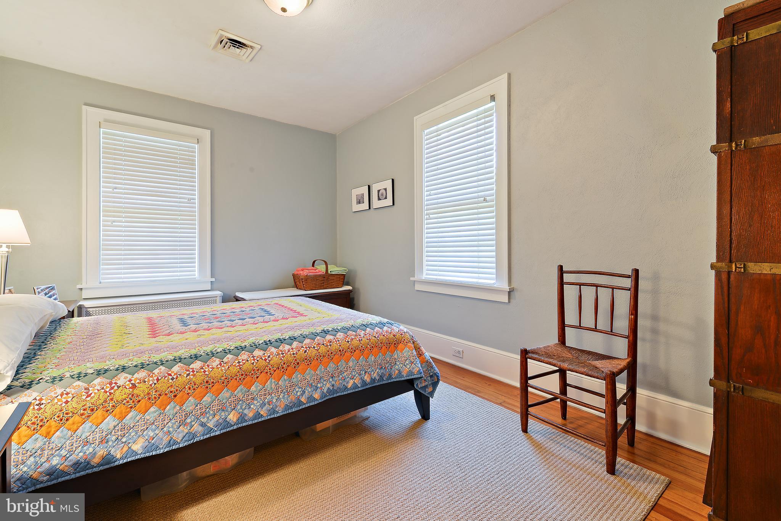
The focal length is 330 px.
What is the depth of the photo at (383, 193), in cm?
342.6
